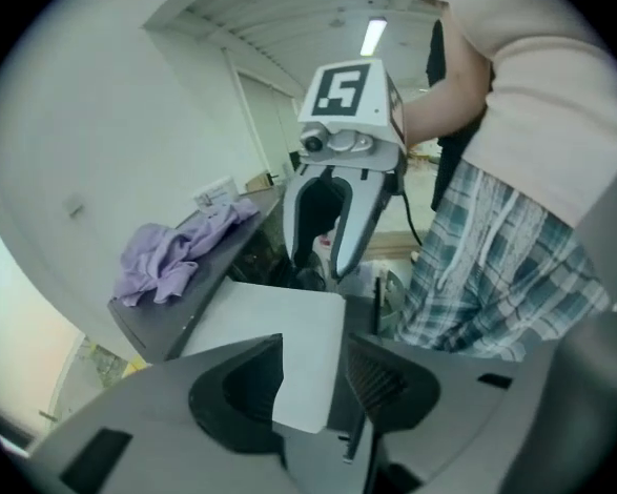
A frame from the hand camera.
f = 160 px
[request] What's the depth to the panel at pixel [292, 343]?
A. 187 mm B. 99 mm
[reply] A. 187 mm
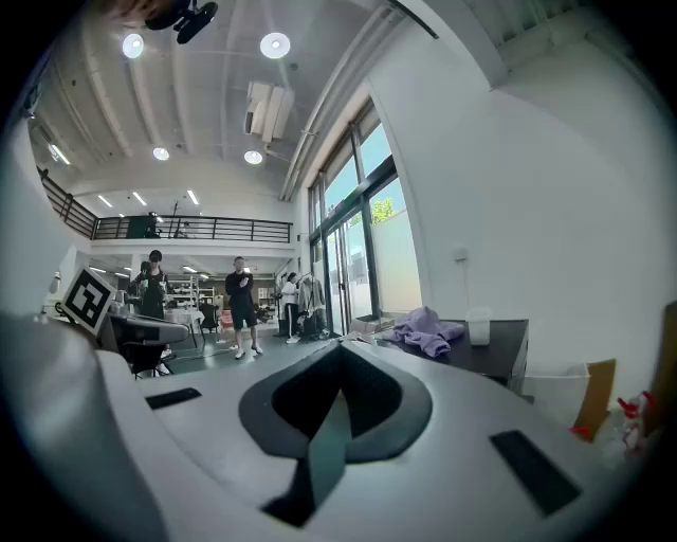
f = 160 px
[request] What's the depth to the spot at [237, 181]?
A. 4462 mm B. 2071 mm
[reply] A. 4462 mm
